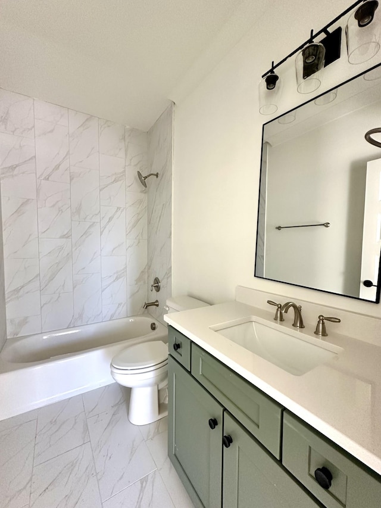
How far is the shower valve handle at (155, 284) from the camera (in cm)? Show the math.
Edge pixels: (156, 277), (156, 292)
Actual size: about 17.5 cm
Size in pixels = 292 - 277 = 15 px
Focal length: about 220 px
Distance = focal length * actual size / size in pixels = 220 * 17.5 / 15 = 256.7 cm
